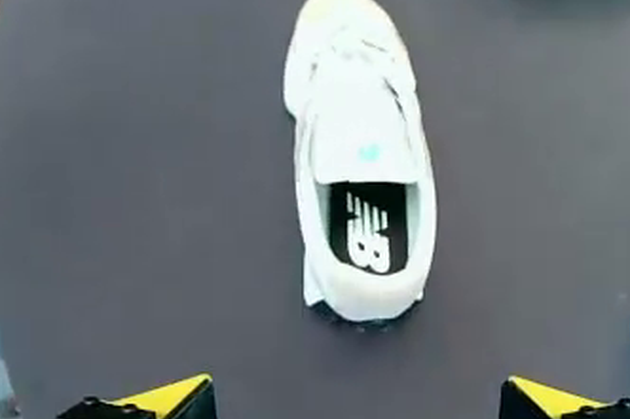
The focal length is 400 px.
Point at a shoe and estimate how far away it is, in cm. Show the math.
Position in the image: (365, 188)
Edge pixels: (294, 159), (426, 146)
Span in the image = sqrt((426 - 294)^2 + (159 - 146)^2) = 133 px
Physical span: about 8.6 cm
Depth = focal length * physical span / span in the image = 400 * 8.6 / 133 = 25.9 cm
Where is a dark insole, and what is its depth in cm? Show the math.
Position in the image: (369, 232)
Edge pixels: (329, 228), (407, 228)
Span in the image = 407 - 329 = 78 px
Physical span: about 4.9 cm
Depth = focal length * physical span / span in the image = 400 * 4.9 / 78 = 25.1 cm
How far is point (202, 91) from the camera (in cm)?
33.7
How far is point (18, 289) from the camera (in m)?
0.30
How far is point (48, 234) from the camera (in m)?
0.31
